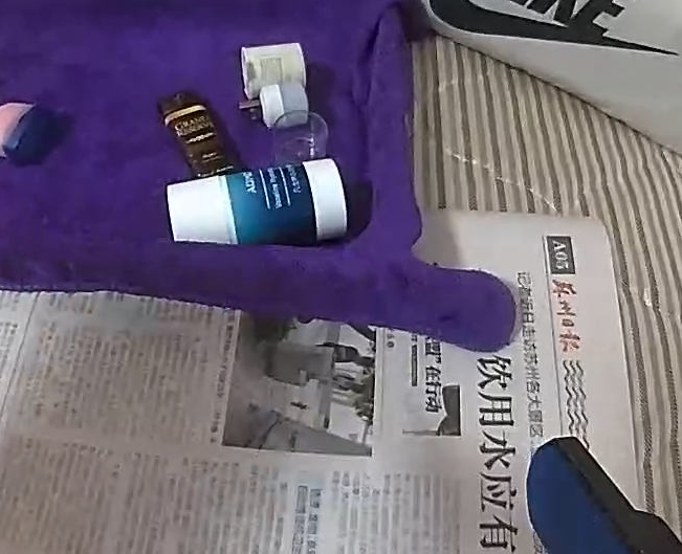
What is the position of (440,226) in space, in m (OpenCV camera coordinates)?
(0.049, -0.024, 0.310)

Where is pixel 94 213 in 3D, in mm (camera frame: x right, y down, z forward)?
(-121, -31, 301)

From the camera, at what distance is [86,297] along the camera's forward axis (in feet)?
0.928

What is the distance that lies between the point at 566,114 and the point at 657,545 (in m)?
0.329

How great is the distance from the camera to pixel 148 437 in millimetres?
250

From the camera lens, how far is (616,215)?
0.325 m

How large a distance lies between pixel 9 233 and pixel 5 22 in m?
0.205

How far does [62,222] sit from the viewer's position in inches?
11.73

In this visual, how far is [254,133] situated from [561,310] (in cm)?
18.0

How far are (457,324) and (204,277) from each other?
0.107m

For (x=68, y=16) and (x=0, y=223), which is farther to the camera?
(x=68, y=16)

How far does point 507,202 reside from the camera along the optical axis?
0.324 meters

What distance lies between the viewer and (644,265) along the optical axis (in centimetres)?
30.8

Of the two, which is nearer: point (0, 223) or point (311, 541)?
point (311, 541)

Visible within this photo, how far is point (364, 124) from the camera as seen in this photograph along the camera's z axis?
340 millimetres

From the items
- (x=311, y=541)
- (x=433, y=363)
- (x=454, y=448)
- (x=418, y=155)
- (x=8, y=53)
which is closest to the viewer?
(x=311, y=541)

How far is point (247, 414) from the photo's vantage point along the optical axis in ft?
0.852

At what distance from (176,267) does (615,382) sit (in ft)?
0.652

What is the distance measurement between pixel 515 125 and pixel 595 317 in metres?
0.129

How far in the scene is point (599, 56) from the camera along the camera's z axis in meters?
0.328

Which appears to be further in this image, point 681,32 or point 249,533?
point 681,32

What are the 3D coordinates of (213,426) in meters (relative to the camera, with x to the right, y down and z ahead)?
(-0.051, 0.062, 0.256)

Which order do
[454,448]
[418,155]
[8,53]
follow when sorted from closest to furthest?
[454,448]
[418,155]
[8,53]
